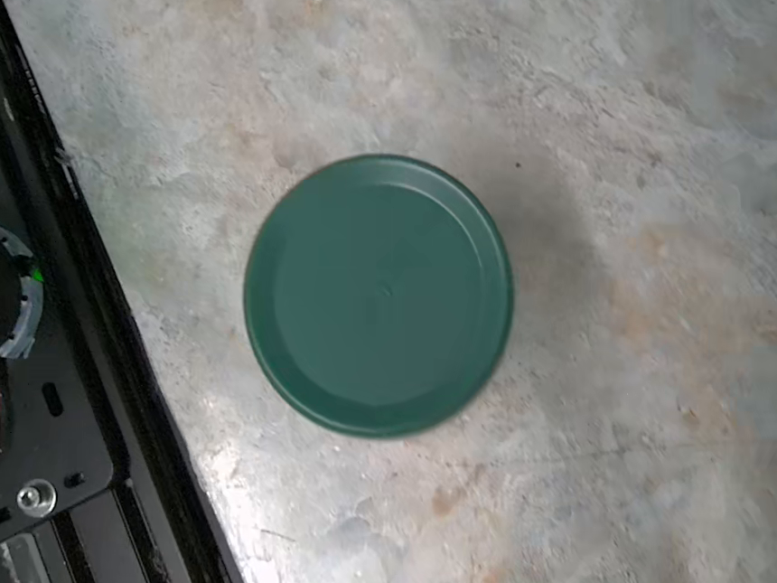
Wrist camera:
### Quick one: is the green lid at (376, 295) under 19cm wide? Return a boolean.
true

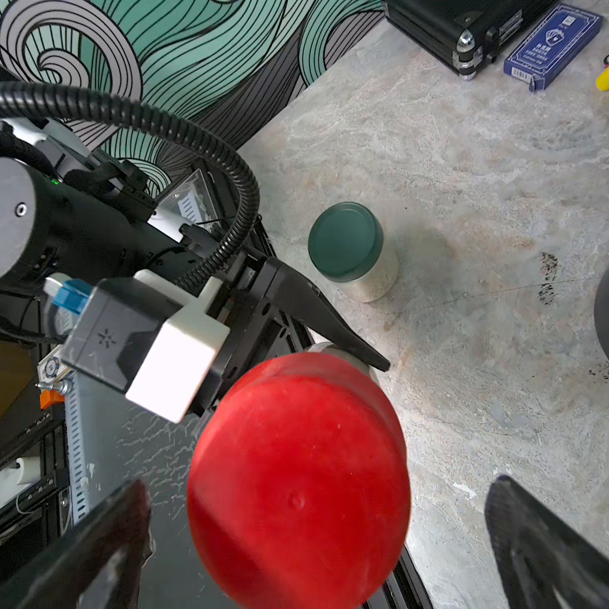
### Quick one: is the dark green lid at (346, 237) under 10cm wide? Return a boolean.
true

